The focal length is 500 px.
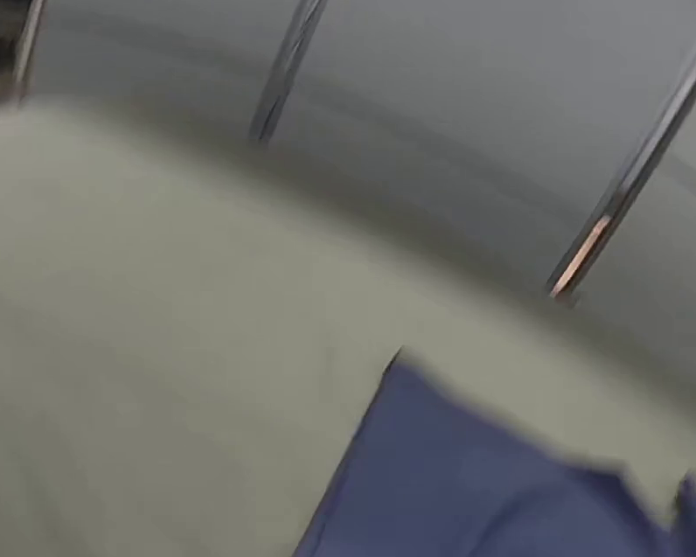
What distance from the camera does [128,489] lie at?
0.267m

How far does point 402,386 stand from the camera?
1.535 feet

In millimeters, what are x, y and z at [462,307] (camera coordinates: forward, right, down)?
(718, 168, 39)

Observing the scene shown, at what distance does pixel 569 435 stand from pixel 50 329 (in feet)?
1.811

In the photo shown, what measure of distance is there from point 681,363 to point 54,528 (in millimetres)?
1770

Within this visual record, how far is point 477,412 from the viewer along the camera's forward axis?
47.8 centimetres

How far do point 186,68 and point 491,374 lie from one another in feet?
4.429

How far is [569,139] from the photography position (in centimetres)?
131.3

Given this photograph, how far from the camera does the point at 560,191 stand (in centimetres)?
136.9

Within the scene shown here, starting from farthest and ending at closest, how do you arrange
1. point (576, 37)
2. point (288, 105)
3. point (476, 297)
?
point (288, 105), point (576, 37), point (476, 297)

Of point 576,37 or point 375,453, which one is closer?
point 375,453

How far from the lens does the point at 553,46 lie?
48.72 inches

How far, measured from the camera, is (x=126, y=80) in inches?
58.77

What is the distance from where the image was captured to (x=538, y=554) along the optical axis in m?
0.325

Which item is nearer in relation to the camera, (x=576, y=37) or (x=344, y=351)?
(x=344, y=351)

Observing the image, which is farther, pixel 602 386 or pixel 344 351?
pixel 602 386

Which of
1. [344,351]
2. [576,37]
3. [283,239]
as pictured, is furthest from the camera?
[576,37]

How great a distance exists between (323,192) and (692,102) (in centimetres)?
109.9

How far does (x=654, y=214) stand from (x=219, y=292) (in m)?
1.324

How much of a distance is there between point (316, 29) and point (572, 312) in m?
1.032

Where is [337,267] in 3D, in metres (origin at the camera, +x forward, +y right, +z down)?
(0.659, -0.014, -0.015)

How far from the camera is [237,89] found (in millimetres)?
1446

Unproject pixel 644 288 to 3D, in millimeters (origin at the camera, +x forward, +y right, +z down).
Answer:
(1380, 916, -13)
